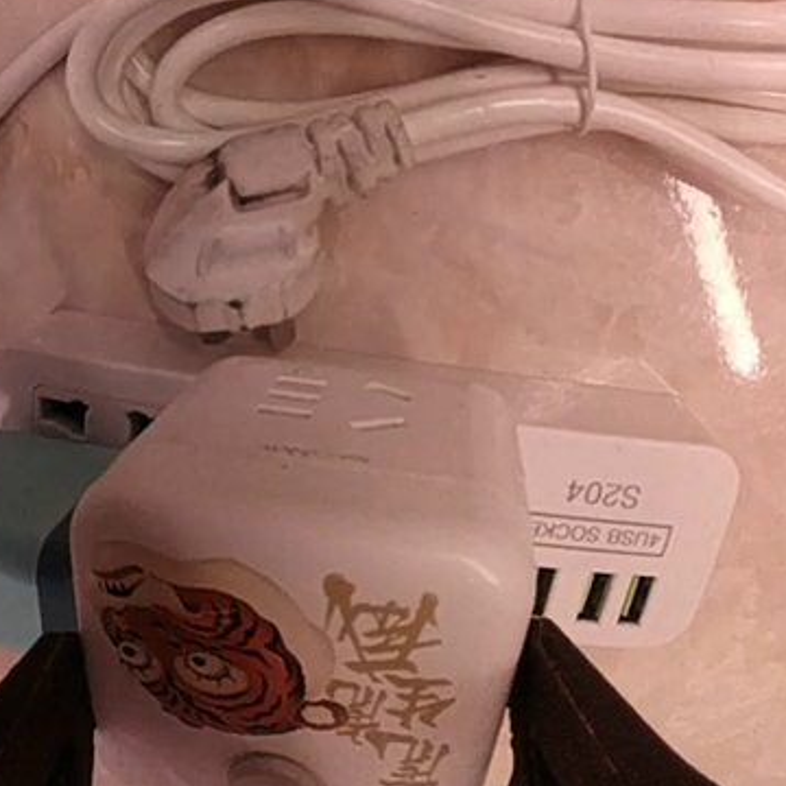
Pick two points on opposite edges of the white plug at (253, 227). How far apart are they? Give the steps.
Physical size ~ 4.7 cm
Edge pixels: (182, 326), (335, 116)
Size in pixels = sqrt((335 - 182)**2 + (326 - 116)**2) = 260 px
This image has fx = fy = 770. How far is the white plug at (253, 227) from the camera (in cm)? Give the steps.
Distance from the camera = focal length * physical size / size in pixels = 770 * 4.7 / 260 = 13.9 cm
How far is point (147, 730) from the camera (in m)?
0.088
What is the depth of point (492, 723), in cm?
8.1
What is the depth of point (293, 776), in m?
0.084
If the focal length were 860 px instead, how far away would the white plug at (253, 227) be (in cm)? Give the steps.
Distance from the camera = focal length * physical size / size in pixels = 860 * 4.7 / 260 = 15.5 cm
